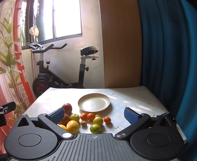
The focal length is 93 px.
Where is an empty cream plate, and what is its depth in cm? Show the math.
Pixel: (94, 104)
Endpoints: (78, 104), (110, 101)
Size in the image = √((110 - 78)² + (104 - 101)²) = 32 px
Real size ≈ 19.5 cm
Depth = focal length × real size / size in the image = 93 × 19.5 / 32 = 56.7 cm
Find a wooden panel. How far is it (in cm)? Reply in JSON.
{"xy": [121, 49], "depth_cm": 63.6}
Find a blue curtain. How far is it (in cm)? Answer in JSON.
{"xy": [166, 49], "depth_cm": 43.1}
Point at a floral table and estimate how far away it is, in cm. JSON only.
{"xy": [135, 99], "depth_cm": 56.4}
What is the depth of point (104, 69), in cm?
71.7
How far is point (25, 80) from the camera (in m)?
0.846
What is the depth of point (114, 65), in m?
0.697
